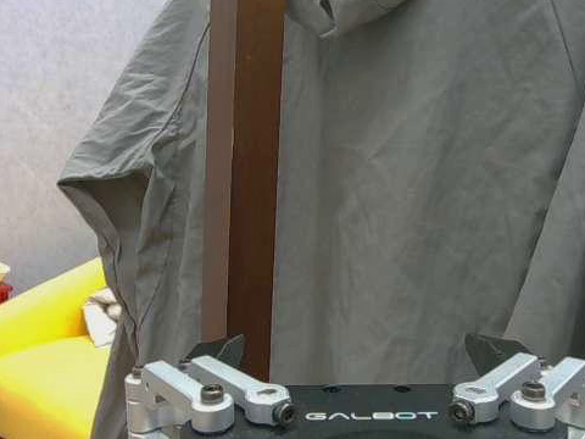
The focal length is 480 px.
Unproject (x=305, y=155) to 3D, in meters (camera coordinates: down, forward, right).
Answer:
(-0.047, 0.353, 0.010)

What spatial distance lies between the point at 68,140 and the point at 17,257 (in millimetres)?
486

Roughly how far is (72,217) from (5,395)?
31.30 inches

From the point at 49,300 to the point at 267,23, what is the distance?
1599mm

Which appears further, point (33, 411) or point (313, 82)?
point (33, 411)

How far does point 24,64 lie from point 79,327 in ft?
3.177

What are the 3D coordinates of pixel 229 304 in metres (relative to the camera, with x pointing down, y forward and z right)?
(0.056, 0.320, -0.041)

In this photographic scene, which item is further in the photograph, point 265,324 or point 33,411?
point 33,411

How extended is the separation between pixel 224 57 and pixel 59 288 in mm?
1605

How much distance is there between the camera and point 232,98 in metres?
0.307

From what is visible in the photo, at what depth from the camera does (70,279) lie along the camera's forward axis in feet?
5.655

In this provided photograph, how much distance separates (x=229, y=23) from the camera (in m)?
0.306

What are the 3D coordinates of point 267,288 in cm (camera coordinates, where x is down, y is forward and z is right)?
(4.7, 33.1, -1.7)

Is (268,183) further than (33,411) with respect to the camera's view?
No

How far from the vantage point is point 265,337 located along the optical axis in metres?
0.334

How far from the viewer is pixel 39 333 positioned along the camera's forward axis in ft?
5.263

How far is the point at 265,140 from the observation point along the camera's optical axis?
318mm

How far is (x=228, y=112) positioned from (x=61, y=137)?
1.860 metres

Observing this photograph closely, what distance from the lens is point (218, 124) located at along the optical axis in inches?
12.49

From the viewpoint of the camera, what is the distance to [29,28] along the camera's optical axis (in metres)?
1.819

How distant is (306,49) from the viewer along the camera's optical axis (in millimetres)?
342
